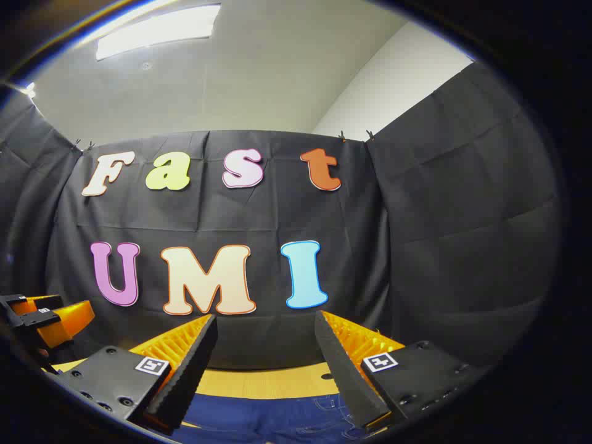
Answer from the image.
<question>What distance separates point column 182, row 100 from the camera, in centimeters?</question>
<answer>149.0cm</answer>
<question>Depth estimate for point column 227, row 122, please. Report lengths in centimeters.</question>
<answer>201.8cm</answer>
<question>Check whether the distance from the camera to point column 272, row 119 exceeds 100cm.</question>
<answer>yep</answer>
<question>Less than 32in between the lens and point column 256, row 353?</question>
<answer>yep</answer>
